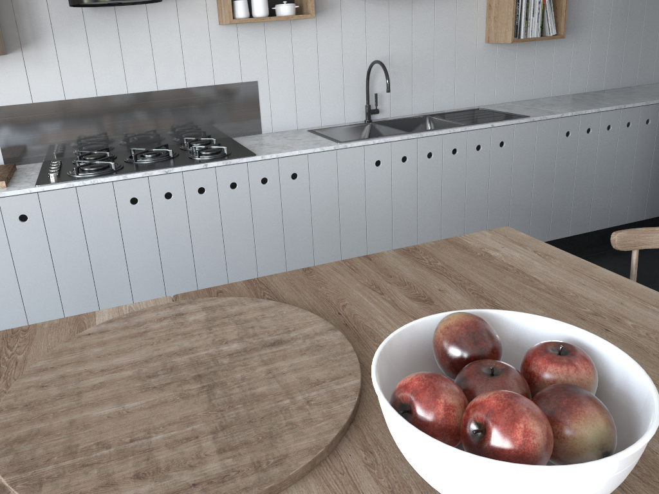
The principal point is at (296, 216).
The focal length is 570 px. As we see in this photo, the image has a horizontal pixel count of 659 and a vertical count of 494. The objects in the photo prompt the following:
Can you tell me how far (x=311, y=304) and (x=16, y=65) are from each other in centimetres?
226

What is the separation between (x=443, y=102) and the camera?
3602 millimetres

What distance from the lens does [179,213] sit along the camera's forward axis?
2635 millimetres

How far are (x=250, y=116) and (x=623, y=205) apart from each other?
2409 mm

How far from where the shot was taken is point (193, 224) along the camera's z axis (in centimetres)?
267

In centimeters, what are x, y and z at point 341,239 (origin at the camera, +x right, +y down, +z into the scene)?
(23, 12, 297)

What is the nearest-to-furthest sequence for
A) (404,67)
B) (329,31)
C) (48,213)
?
1. (48,213)
2. (329,31)
3. (404,67)

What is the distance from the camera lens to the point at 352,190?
291 cm

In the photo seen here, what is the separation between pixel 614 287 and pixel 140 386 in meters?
0.98

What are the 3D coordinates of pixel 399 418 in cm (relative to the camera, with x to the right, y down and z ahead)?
(11, 22, 61)

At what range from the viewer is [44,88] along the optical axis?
2815mm

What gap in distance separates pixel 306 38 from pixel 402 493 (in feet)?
9.24

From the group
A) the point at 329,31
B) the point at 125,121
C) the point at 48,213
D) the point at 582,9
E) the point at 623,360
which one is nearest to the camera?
the point at 623,360

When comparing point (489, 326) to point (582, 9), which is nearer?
point (489, 326)

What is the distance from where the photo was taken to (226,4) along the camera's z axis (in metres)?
2.78

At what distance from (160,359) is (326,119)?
8.28 ft

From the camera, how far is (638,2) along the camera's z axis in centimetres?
390

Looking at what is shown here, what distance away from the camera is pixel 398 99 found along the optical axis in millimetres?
3488

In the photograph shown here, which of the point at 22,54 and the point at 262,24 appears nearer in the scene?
the point at 22,54

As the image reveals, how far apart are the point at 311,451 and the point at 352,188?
86.5 inches

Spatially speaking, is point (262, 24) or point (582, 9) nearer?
point (262, 24)

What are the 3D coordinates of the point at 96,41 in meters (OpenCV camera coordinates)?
(-1.00, -0.87, 2.84)

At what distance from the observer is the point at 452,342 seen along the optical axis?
746 mm
